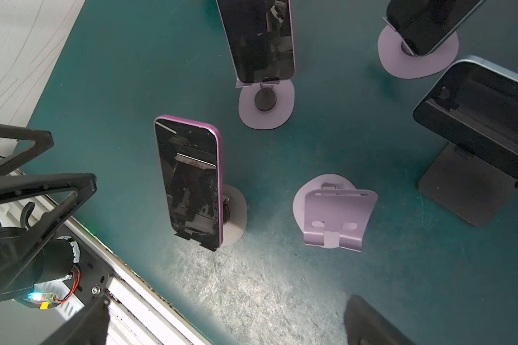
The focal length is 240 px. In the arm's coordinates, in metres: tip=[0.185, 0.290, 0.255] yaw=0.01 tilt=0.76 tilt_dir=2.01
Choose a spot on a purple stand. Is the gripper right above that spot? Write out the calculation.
Purple stand: pixel (333, 207)
Where the gripper would land: (292, 253)
Error right in the picture ~ 0.048 m
Error up in the picture ~ 0.048 m
Picture right, in the arm's axes = (cos(yaw), sin(yaw)) = (cos(0.01), sin(0.01)) = (1.000, 0.010)
Picture up, in the arm's axes = (-sin(yaw), cos(yaw)) = (-0.010, 1.000)
Move = error right * picture right + error up * picture up = 0.048 * (1.000, 0.010) + 0.048 * (-0.010, 1.000) = (0.048, 0.048) m
Target = tip + move = (0.185, 0.290) + (0.048, 0.048) = (0.233, 0.338) m
Length of the move = sqrt(0.048**2 + 0.048**2) = 0.068 m
Lined up (within 0.02 m)? 0.068 >= 0.02, so no
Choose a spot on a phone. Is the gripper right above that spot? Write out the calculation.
Phone: pixel (189, 140)
Where the gripper would land: (292, 253)
Error right in the picture ~ -0.070 m
Error up in the picture ~ 0.105 m
Picture right, in the arm's axes = (cos(yaw), sin(yaw)) = (cos(0.01), sin(0.01)) = (1.000, 0.010)
Picture up, in the arm's axes = (-sin(yaw), cos(yaw)) = (-0.010, 1.000)
Move = error right * picture right + error up * picture up = -0.070 * (1.000, 0.010) + 0.105 * (-0.010, 1.000) = (-0.071, 0.104) m
Target = tip + move = (0.185, 0.290) + (-0.071, 0.104) = (0.114, 0.394) m
Length of the move = sqrt((-0.071)**2 + 0.104**2) = 0.126 m
Lined up (within 0.02 m)? 0.126 >= 0.02, so no
